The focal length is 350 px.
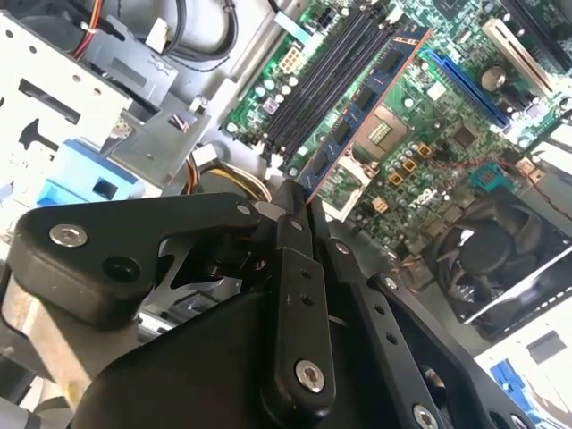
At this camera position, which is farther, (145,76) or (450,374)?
(145,76)

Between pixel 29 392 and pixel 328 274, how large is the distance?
2.207ft

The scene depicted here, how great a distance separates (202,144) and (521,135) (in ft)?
0.982

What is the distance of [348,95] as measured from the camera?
31.1cm

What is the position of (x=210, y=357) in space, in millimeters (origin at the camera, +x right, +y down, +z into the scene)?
(-14, 27, 65)

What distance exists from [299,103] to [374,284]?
0.755 ft

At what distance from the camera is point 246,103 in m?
0.313

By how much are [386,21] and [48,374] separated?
0.304 meters

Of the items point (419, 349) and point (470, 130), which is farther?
point (470, 130)

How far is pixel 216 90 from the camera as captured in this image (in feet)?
1.052

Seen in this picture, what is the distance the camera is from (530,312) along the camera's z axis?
24.1 centimetres

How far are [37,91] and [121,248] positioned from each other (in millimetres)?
146

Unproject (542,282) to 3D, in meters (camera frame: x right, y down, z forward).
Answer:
(0.176, 0.047, 0.240)

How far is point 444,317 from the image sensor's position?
302mm

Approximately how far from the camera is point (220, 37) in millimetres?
301

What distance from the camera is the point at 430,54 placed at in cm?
29.0

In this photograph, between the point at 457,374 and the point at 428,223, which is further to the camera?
the point at 428,223

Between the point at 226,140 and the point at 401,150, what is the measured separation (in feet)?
0.552

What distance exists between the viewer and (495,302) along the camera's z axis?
0.809ft

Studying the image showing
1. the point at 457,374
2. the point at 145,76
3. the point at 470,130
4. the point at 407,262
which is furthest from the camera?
the point at 407,262

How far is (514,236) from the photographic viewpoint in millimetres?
264

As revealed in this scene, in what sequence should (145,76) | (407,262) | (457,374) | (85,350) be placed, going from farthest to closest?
(407,262)
(145,76)
(457,374)
(85,350)

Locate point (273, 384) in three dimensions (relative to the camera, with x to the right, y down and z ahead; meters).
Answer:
(-0.002, 0.029, 0.059)
